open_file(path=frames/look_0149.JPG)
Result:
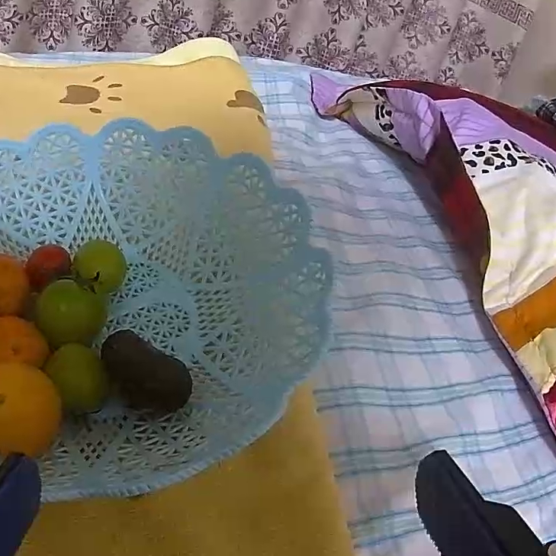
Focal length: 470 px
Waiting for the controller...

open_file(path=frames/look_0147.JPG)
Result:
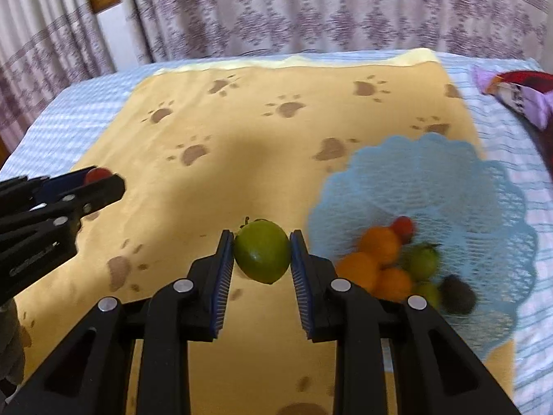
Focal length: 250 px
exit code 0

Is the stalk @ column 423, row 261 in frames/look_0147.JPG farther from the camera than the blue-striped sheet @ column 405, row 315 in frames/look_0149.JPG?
no

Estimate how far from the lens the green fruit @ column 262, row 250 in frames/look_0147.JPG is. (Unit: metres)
0.109 m

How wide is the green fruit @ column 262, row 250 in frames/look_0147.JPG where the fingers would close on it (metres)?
0.030 m

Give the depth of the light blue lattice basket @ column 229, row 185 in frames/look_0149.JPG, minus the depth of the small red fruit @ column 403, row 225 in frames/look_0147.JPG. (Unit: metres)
0.052 m

